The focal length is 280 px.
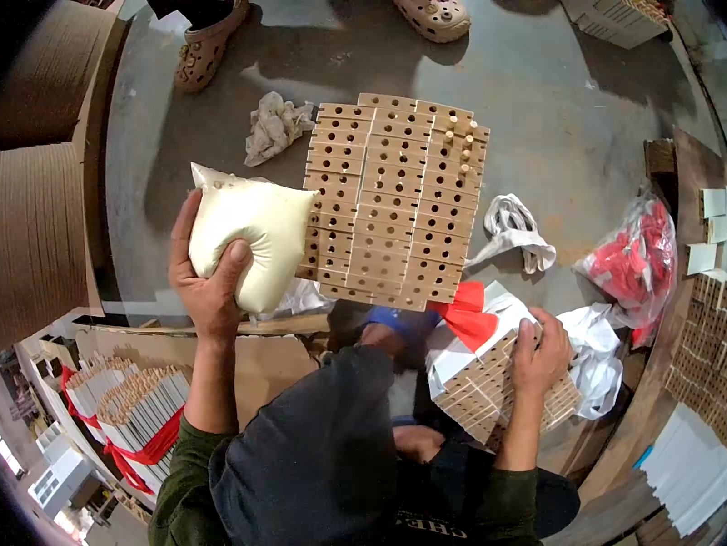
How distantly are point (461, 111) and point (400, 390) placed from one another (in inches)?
20.98

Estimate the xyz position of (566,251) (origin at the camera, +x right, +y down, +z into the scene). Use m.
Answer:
(0.399, -0.044, 0.443)

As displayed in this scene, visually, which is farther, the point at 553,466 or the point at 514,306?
the point at 553,466

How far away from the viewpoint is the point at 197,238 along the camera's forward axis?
0.642 feet

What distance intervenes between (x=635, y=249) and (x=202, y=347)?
67.5 centimetres

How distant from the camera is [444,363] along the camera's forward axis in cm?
38.3

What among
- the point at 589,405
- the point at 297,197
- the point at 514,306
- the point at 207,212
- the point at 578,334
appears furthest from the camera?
the point at 589,405

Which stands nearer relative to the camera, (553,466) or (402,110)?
(402,110)

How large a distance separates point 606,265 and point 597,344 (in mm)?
166

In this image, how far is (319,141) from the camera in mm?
269

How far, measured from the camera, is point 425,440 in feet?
1.645

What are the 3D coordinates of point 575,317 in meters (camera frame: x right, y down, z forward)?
(0.442, 0.092, 0.454)

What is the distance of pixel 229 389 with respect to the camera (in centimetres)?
26.0

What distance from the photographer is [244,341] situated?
1.459 feet

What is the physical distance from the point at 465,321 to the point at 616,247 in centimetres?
35.7

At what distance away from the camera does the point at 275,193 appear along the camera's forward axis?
0.212 metres

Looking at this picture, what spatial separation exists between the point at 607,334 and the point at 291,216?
61.4cm

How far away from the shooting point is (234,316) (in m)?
0.237

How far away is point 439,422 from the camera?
0.561 meters

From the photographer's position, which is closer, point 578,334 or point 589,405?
point 578,334

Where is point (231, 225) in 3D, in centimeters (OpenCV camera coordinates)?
(-10.0, -3.6, 19.4)

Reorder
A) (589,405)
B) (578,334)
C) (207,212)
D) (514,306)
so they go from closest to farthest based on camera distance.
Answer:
(207,212) → (514,306) → (578,334) → (589,405)

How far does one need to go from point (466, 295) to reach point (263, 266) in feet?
0.840
